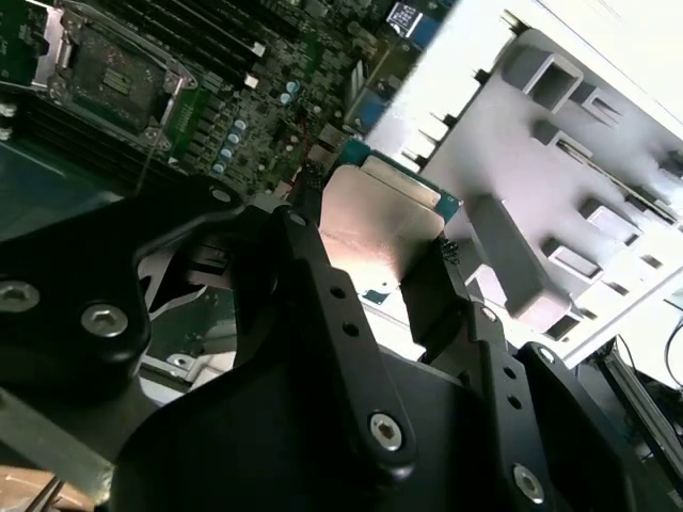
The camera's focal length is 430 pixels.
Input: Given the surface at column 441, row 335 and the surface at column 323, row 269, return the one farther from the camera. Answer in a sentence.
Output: Depth comparison of the surface at column 441, row 335 and the surface at column 323, row 269: the farther is the surface at column 441, row 335.
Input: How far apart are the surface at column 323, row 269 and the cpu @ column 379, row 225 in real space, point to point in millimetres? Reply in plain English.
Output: Straight-line distance, the surface at column 323, row 269 to the cpu @ column 379, row 225: 57 mm.
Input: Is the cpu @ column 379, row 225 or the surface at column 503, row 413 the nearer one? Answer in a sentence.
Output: Out of the cpu @ column 379, row 225 and the surface at column 503, row 413, closest to the camera is the surface at column 503, row 413.
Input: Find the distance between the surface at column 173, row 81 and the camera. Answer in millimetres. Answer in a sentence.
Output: The camera sees the surface at column 173, row 81 at a depth of 306 mm.
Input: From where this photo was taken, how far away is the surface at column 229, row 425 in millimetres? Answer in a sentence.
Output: The camera sees the surface at column 229, row 425 at a depth of 61 mm.
